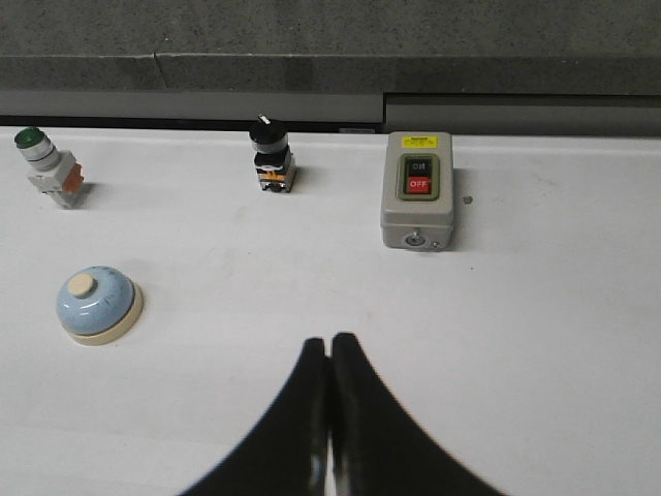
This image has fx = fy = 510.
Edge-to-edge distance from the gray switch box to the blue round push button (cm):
21 cm
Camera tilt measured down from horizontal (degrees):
52°
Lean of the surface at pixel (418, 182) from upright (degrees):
87°
